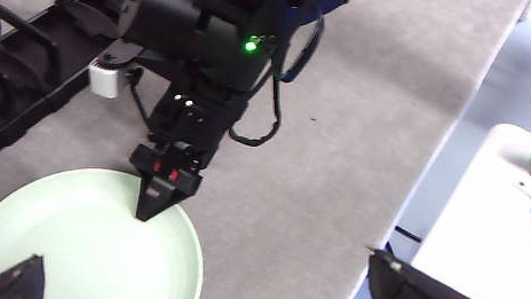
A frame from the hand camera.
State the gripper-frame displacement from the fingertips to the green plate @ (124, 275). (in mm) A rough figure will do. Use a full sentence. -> Reaching the green plate means the fingers travel 73 millimeters to the left, 177 millimeters down and 275 millimeters forward.
